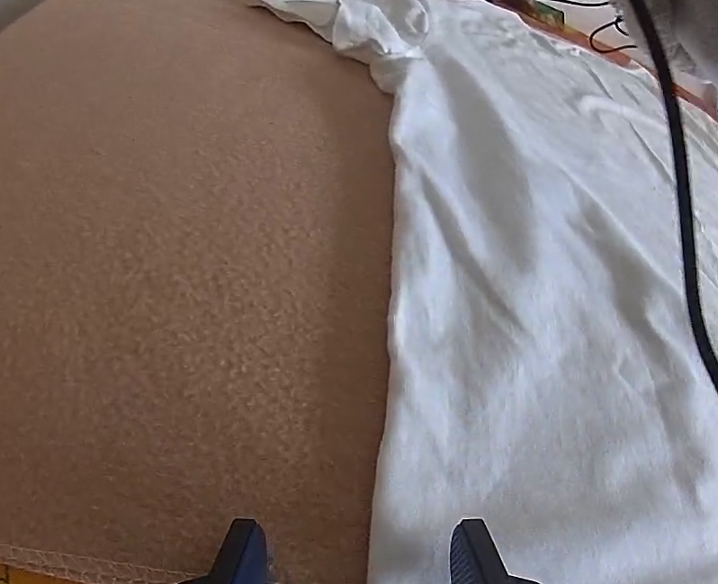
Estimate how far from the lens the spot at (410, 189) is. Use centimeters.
Roughly 20cm.

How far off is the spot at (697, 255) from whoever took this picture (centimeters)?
Approximately 25cm.

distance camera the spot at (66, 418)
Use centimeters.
Maybe 12cm.

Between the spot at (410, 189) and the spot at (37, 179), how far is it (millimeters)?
About 138mm apart.

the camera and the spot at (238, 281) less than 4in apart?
no

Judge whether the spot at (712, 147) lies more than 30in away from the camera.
no

